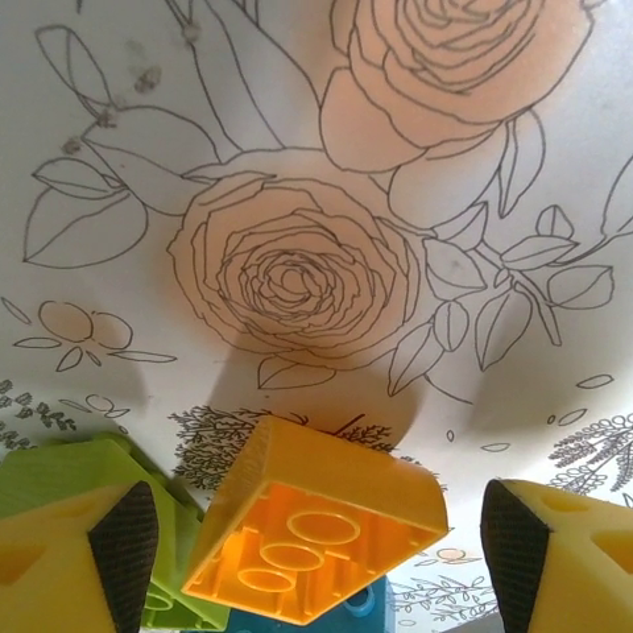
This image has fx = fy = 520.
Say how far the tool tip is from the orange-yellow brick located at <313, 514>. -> The gap is 3 millimetres.
